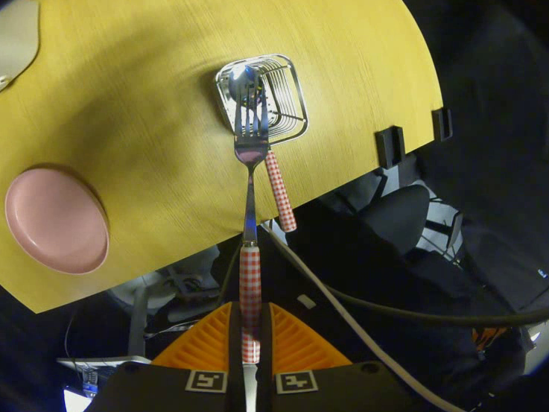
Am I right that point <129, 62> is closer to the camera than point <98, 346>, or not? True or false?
True.
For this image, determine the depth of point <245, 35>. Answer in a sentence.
The z-distance from the camera to point <245, 35> is 24.6 centimetres.
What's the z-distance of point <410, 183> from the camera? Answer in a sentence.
The camera is separated from point <410, 183> by 148.2 centimetres.
